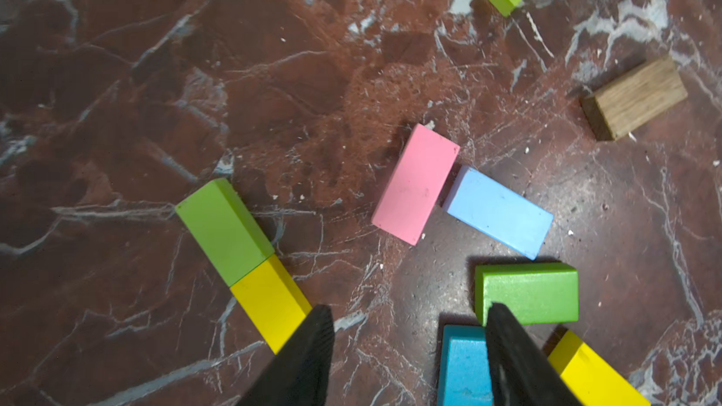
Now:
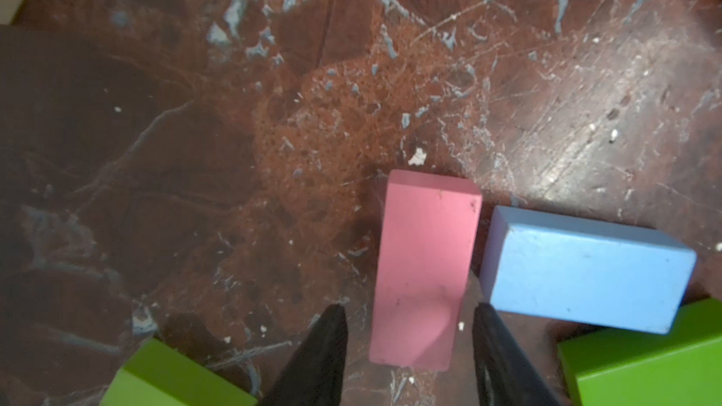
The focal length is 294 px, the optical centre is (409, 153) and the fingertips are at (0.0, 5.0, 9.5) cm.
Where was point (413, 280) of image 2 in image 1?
[413, 181]
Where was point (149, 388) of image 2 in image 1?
[227, 205]
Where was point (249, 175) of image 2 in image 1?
[337, 101]
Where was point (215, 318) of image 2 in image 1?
[274, 179]
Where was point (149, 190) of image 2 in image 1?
[276, 87]
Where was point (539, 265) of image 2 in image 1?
[478, 194]
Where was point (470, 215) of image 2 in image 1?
[452, 154]
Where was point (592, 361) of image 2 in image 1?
[493, 269]
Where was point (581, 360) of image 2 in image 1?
[487, 269]
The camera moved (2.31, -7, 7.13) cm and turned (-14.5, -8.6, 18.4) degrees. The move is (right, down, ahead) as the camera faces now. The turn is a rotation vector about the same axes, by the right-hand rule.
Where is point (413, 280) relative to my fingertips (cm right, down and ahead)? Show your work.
Match in image 1: (413, 181)
Lens distortion: small
Without the rotation = (413, 181) rotated by (14.5, 8.6, -18.4) degrees = (454, 97)
Parallax in y = 97 - 280 = -183 px
Pixels from centre = 97 - 153 = -56 px
Depth = (focal length * move down - pixels from centre * move ahead) / parallax = (294 * (-7) - (-56) * 7.13) / (-183) = (-2058 - (-399.28)) / (-183) = -1658.72 / (-183) = 9.1 cm
Right of the camera ~ 0.1 cm
Down from the camera ~ 3.7 cm
Offset = (right, down, depth) - fingertips = (0.1, 3.7, 9.1) - (0.0, 5.0, 9.5) = (0.1, -1.3, -0.4) cm
Between the fingers? maybe
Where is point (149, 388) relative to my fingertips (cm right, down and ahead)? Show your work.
Match in image 1: (227, 205)
Lens distortion: small
Without the rotation = (227, 205) rotated by (14.5, 8.6, -18.4) degrees = (299, 173)
Parallax in y = 173 - 388 = -215 px
Pixels from centre = 173 - 153 = 20 px
Depth = (focal length * move down - pixels from centre * move ahead) / parallax = (294 * (-7) - 20 * 7.13) / (-215) = (-2058 - 142.6) / (-215) = -2200.6 / (-215) = 10.2 cm
Right of the camera ~ -9.1 cm
Down from the camera ~ 7.7 cm
Offset = (right, down, depth) - fingertips = (-9.1, 7.7, 10.2) - (0.0, 5.0, 9.5) = (-9.1, 2.7, 0.7) cm
Between the fingers? no
